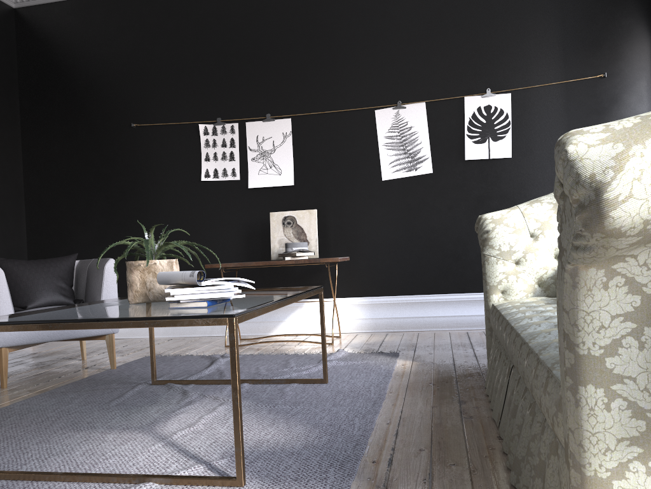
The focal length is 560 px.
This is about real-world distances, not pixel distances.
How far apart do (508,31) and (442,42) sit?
58 cm

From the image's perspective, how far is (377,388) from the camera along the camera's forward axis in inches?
120

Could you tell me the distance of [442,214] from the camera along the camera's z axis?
514cm

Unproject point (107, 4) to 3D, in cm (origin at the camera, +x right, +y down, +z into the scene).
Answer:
(-223, -256, 577)

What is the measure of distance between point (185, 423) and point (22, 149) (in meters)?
4.66

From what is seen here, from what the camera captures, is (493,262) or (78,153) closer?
(493,262)

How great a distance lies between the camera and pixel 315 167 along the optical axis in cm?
536

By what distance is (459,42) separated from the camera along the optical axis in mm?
5092

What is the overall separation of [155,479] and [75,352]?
3.49 m

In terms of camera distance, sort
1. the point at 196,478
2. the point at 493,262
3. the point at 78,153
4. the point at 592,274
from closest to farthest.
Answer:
the point at 592,274, the point at 196,478, the point at 493,262, the point at 78,153

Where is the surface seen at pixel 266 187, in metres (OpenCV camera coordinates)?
(-0.58, -0.66, 5.46)

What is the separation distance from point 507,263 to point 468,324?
76.4 inches

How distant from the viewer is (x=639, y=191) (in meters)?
0.87

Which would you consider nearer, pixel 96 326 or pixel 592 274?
pixel 592 274

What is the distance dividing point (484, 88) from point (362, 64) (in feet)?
3.74

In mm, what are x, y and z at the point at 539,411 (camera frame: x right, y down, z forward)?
(618, 448, 1628)

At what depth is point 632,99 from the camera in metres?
4.82

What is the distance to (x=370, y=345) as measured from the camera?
177 inches

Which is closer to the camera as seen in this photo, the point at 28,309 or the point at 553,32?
the point at 28,309

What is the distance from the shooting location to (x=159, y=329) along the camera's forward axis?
223 inches

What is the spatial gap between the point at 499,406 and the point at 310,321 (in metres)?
3.12

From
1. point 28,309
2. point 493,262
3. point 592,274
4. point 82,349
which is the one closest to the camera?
point 592,274

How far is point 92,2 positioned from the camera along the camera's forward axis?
5.80 m
